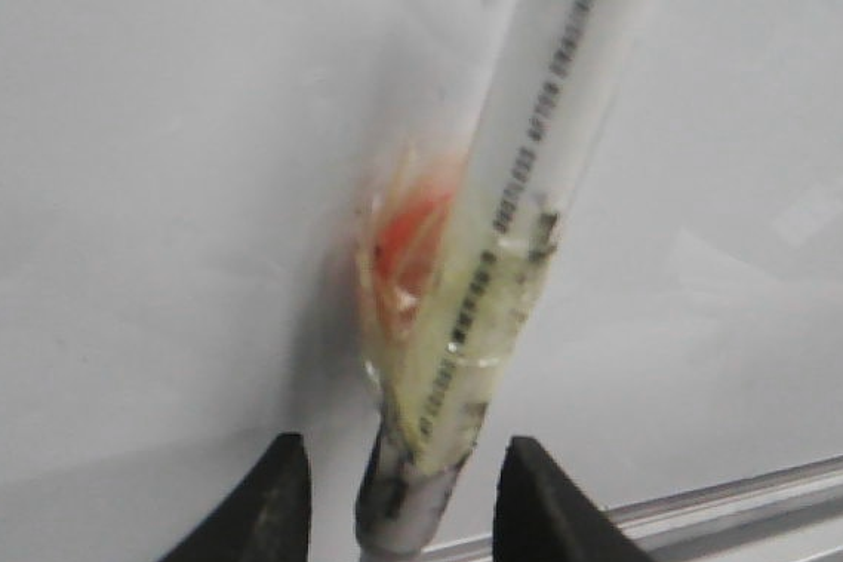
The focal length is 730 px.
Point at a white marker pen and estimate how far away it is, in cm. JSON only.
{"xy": [454, 264], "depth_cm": 10.1}
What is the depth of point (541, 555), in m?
0.096
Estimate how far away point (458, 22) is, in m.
0.098
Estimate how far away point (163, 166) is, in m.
0.090
